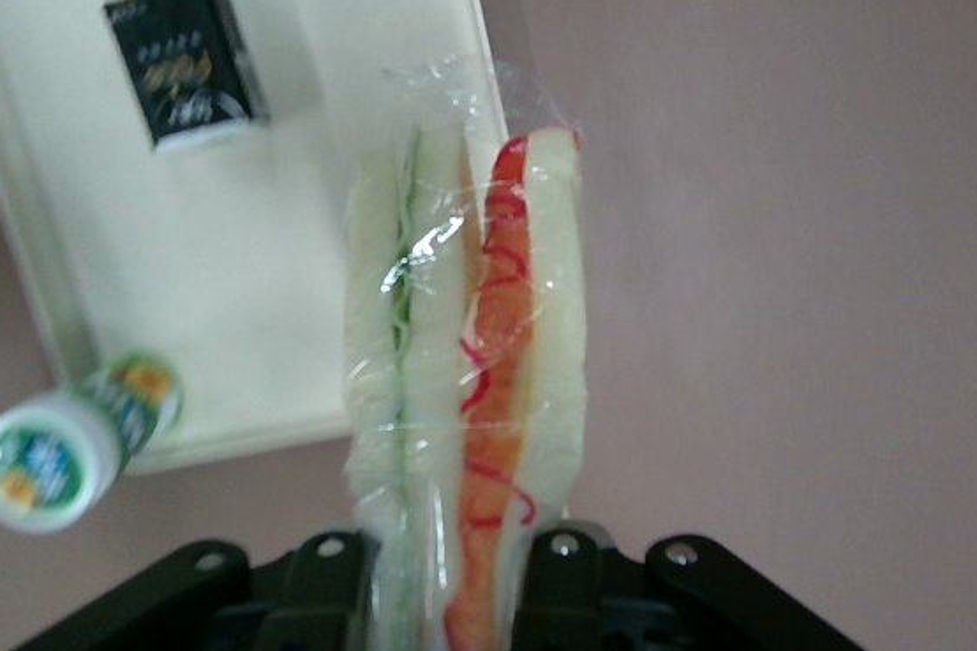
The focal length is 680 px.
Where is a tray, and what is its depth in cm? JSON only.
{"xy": [200, 256], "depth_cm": 36.5}
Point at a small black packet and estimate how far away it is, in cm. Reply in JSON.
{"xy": [177, 32], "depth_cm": 31.9}
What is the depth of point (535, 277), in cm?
15.0
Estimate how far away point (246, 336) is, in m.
0.371
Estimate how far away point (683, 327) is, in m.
0.366
